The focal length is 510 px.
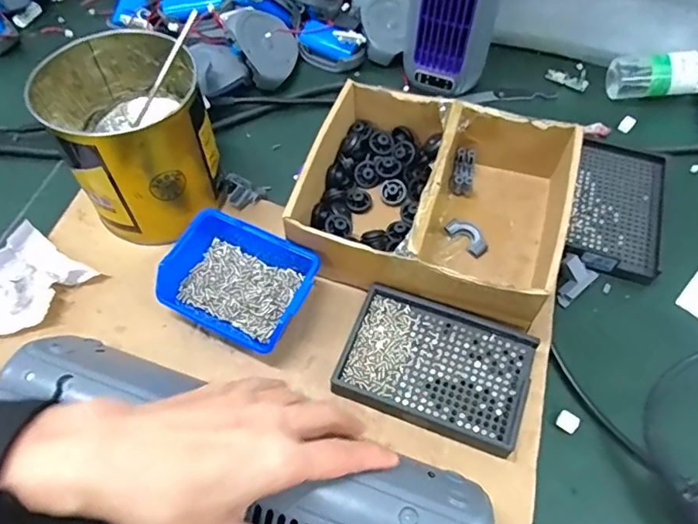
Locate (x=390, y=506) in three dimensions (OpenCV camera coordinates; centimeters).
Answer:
(2.3, 13.5, 27.4)

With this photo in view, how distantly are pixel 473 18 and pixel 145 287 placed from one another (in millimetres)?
373

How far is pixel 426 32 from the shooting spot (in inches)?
19.74

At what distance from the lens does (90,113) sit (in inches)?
17.25

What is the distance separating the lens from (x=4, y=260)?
42.9cm

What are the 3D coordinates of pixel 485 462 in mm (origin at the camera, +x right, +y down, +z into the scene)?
(97, 143, 357)

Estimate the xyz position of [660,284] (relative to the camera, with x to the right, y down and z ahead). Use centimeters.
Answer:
(26.4, 1.9, 43.5)

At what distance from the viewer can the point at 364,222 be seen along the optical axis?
45.3cm

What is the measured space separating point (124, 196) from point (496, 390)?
32.1 cm

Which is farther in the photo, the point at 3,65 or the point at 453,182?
the point at 3,65

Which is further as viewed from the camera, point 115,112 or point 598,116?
point 598,116

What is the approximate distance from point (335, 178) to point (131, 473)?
307mm

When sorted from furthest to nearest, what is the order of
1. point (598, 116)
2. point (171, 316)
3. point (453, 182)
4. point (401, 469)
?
point (598, 116)
point (453, 182)
point (171, 316)
point (401, 469)

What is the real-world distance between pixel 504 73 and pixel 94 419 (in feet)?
1.710

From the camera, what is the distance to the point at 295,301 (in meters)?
0.375

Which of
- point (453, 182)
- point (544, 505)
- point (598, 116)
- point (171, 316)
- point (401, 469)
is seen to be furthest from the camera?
point (598, 116)

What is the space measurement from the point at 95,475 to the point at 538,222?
38.8cm

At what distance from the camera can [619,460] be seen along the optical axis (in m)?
0.363

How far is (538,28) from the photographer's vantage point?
0.550m

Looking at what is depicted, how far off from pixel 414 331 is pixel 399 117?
0.202 m

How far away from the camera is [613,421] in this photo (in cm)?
38.0

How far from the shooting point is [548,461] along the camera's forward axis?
359 millimetres

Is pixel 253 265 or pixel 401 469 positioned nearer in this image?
pixel 401 469
